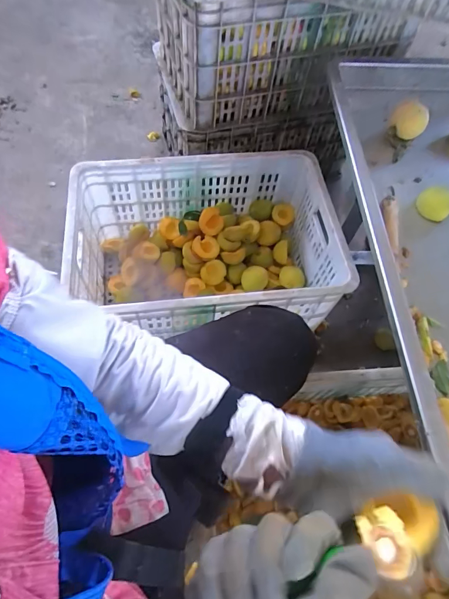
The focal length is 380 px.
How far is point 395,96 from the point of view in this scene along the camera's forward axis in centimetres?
77.8

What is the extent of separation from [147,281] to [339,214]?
47.2 centimetres

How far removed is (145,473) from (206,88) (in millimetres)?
721

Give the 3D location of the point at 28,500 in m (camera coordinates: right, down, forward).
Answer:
(-0.122, 0.123, 0.239)

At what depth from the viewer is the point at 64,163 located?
1.122 m

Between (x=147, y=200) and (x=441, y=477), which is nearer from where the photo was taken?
(x=441, y=477)

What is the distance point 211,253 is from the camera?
89.5 centimetres

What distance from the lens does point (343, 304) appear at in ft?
3.217

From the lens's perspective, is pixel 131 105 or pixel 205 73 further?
pixel 131 105

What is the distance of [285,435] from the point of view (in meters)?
0.306

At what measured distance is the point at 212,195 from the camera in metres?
0.913

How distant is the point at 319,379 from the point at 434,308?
193 mm

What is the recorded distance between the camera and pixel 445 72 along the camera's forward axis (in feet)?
2.451

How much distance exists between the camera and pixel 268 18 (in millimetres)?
684

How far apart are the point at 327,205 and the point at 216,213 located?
0.271 m

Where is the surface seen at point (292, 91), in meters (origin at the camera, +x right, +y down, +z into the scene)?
(0.151, -0.471, 0.845)

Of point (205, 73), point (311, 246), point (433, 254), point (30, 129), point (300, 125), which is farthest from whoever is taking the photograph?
point (30, 129)

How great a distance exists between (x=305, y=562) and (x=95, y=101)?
1.390 meters

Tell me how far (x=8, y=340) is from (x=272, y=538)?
21.1 cm

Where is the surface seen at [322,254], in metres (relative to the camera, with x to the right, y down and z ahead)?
(0.205, -0.098, 0.819)

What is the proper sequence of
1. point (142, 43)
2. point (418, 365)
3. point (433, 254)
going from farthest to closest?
point (142, 43) > point (433, 254) > point (418, 365)

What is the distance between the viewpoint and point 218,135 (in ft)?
2.982

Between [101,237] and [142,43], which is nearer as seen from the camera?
[101,237]
